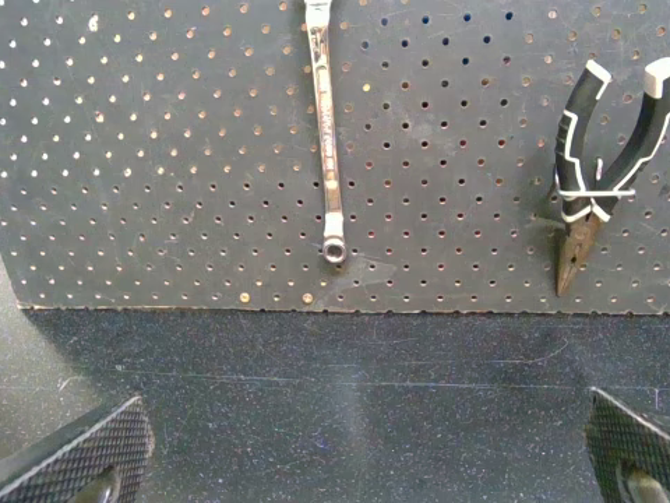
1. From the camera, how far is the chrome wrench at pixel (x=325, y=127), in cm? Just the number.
30.8
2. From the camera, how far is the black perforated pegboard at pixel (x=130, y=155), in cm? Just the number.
34.4
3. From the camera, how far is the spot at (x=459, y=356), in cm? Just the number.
31.6
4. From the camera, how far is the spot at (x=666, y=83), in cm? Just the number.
23.4
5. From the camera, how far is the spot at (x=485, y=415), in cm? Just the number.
27.1
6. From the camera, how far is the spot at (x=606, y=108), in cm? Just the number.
28.5
